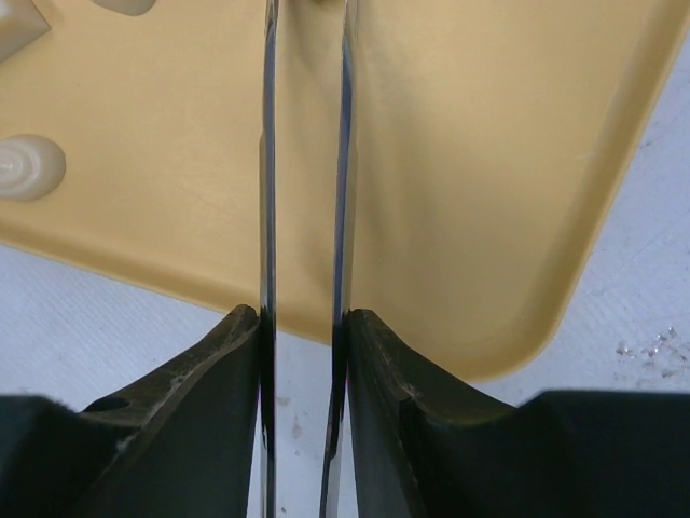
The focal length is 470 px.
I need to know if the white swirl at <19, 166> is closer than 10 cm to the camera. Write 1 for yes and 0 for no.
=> 0
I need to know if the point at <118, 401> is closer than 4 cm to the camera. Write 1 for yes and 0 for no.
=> 0
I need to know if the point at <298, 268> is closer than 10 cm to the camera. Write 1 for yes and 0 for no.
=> 0
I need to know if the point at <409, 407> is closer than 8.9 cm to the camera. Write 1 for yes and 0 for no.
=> 1
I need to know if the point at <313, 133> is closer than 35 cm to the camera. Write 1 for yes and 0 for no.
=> 1
